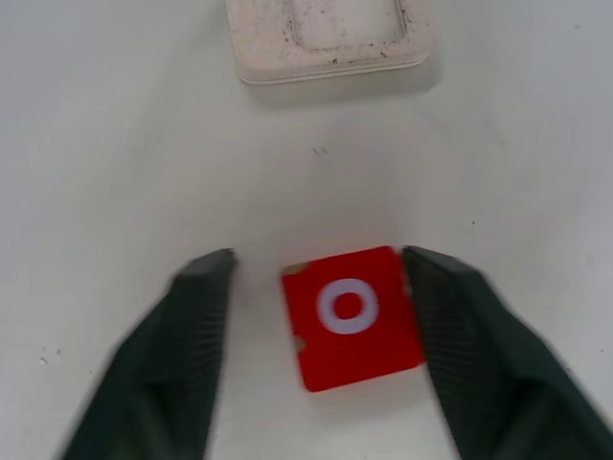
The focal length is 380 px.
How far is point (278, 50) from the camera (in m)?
0.112
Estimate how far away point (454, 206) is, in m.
0.124
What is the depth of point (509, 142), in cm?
12.9
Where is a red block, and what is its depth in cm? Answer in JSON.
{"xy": [350, 306], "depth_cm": 10.3}
